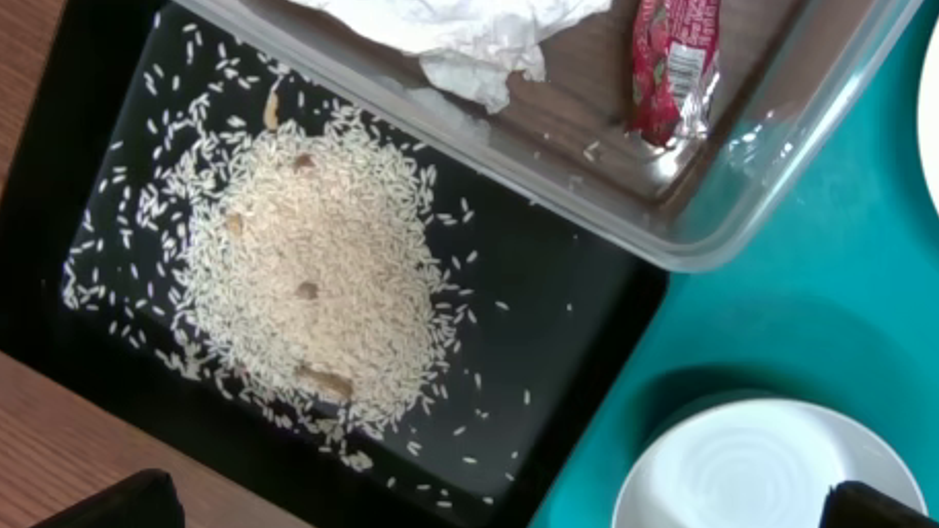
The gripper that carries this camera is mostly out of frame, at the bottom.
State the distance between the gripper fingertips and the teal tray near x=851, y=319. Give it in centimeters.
24.7
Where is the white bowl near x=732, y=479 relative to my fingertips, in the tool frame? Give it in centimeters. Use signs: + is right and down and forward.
[10.3, 14.9, 16.0]
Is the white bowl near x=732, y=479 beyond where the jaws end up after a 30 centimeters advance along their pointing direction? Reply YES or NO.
NO
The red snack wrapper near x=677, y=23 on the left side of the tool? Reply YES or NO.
NO
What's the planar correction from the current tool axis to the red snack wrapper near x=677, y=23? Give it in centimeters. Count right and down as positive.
[6.1, -4.5]
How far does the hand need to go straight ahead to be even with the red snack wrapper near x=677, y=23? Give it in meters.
0.185
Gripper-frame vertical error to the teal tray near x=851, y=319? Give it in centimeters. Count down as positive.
7.6
